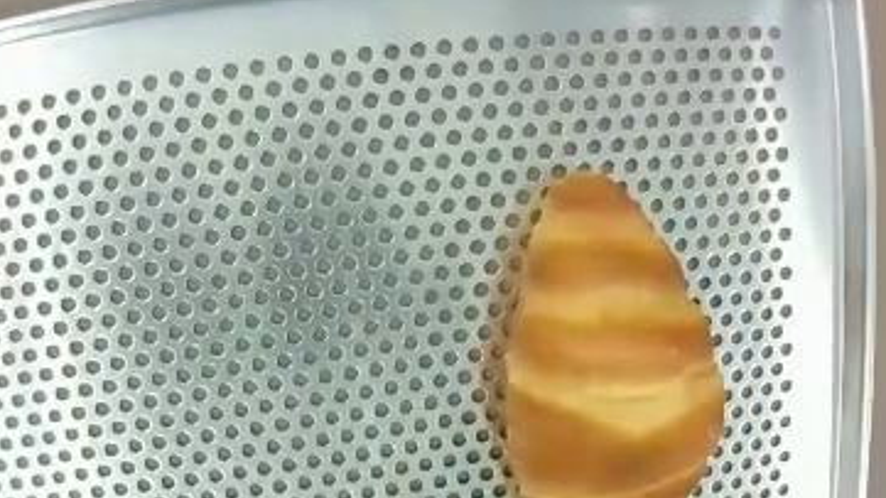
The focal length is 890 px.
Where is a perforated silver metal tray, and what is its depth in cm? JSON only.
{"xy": [155, 369], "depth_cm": 27.0}
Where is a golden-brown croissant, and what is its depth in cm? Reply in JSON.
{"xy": [612, 388], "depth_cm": 24.6}
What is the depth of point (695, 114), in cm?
28.1
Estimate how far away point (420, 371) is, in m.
0.285
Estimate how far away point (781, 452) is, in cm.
31.6
